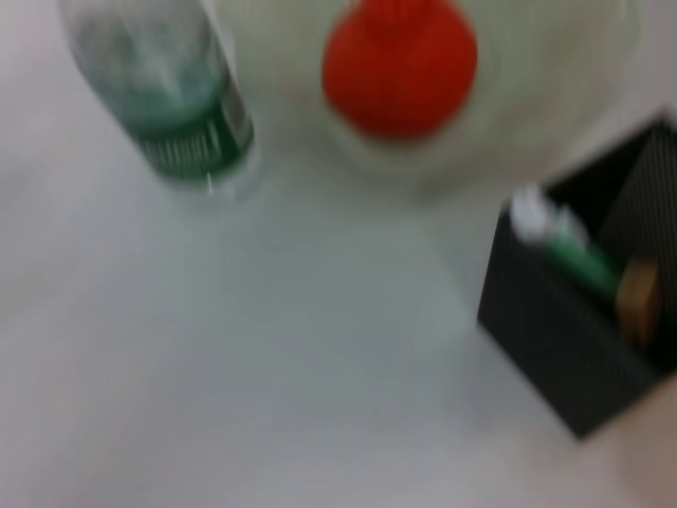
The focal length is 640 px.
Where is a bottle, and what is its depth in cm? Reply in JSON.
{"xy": [149, 55], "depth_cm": 25.8}
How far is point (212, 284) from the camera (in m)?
0.33
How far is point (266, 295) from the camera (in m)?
0.32
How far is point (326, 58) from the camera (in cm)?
34.2
